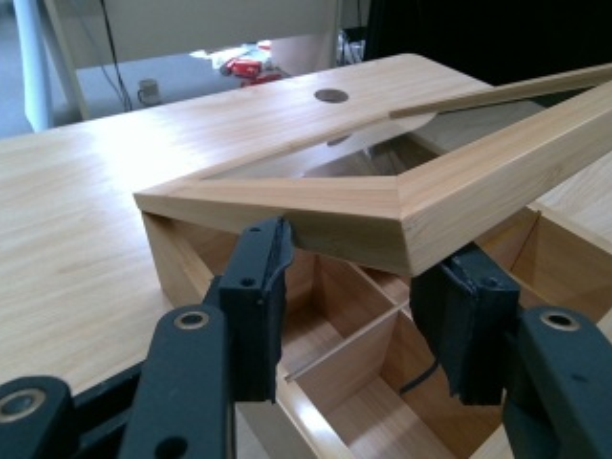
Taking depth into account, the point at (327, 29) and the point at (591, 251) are 198 cm apart.
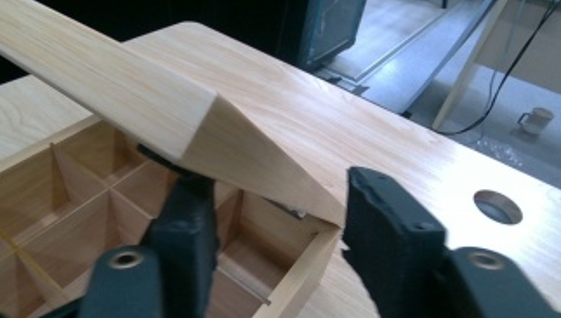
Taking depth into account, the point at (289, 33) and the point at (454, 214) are 134 cm apart.
